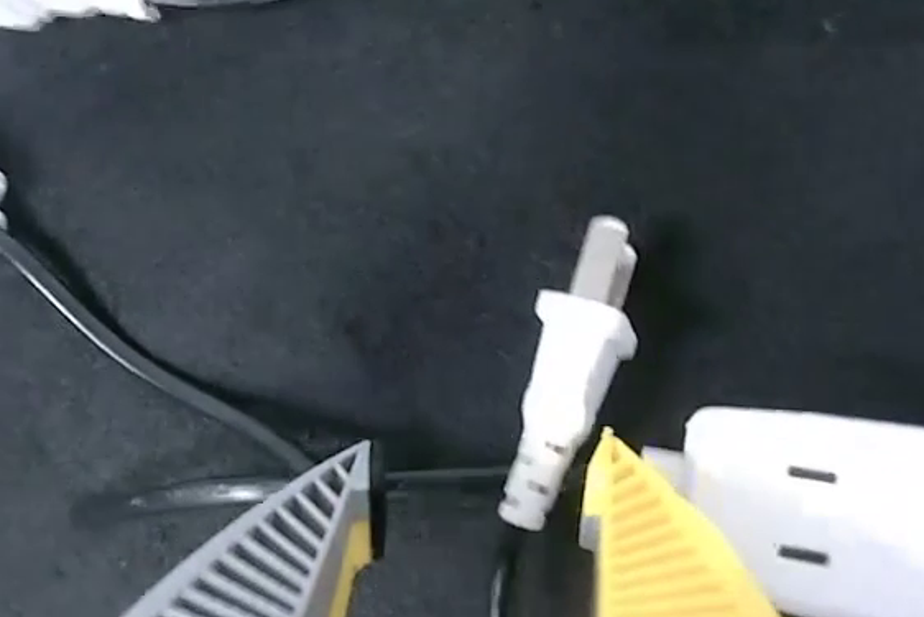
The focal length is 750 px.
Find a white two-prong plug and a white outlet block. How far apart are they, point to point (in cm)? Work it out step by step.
White two-prong plug: at (574, 375), depth ≈ 12.9 cm
White outlet block: at (829, 524), depth ≈ 11.2 cm
Difference in the image plane ≈ 4.0 cm
Depth difference = 12.9 − 11.2 = 1.7 cm
Total distance = √(difference in the image plane² + depth difference²) = √(4.0² + 1.7²) = 4.3 cm
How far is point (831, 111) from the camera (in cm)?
13.4
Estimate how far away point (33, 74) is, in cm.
18.4
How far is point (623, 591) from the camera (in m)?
0.094
